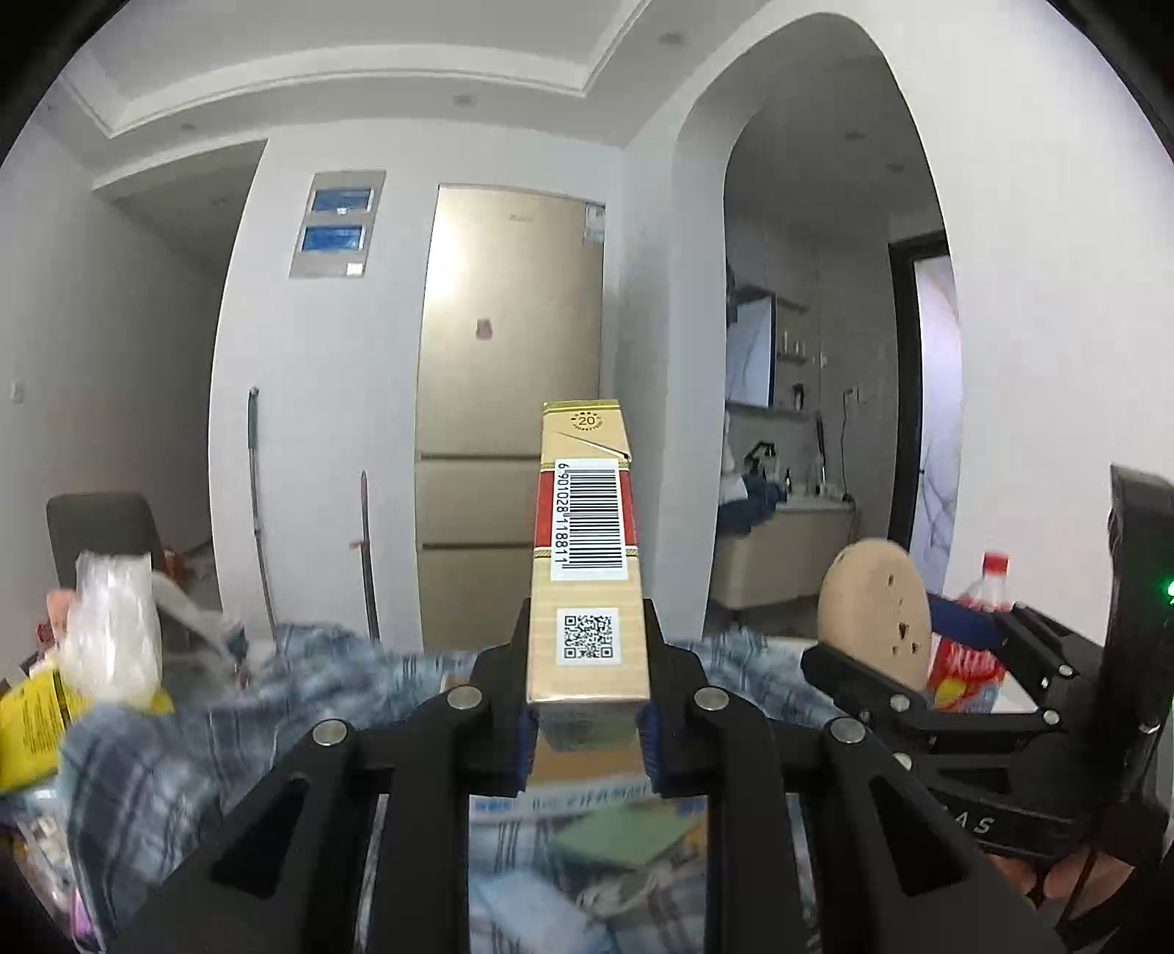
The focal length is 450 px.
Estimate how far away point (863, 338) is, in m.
1.900
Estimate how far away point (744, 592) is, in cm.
165.2
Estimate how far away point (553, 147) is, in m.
1.598
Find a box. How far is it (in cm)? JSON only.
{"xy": [588, 654], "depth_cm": 8.0}
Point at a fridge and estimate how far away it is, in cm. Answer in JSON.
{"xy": [515, 263], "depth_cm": 115.8}
